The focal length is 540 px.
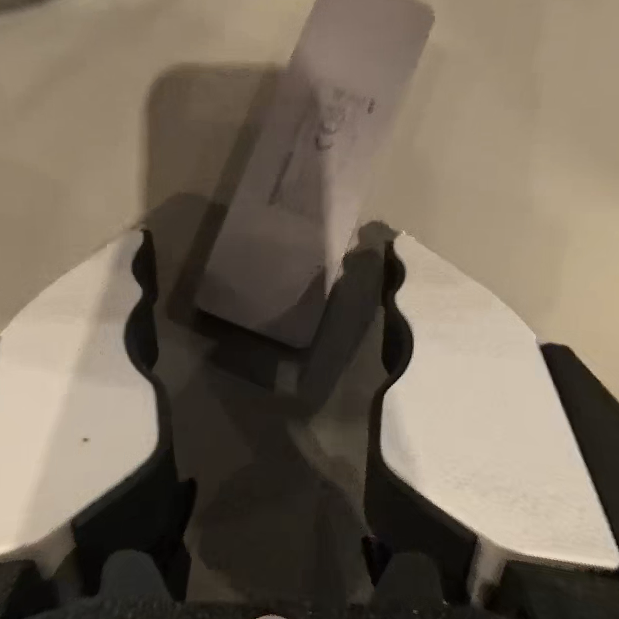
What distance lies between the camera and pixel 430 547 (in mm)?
71

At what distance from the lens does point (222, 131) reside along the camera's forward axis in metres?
0.148

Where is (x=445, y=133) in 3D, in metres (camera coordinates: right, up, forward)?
(0.038, 0.051, 0.156)

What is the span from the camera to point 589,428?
0.079 metres

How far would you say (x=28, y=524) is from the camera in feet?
0.203

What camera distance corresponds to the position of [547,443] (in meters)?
0.077

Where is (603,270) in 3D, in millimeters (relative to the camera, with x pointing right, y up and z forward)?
(81, 12, 157)

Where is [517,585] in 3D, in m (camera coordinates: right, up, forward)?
(0.022, -0.030, 0.063)

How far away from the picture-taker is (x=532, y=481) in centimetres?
7.2

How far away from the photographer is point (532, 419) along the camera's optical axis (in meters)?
0.080

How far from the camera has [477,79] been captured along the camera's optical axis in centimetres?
15.9

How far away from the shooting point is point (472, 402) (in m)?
0.082
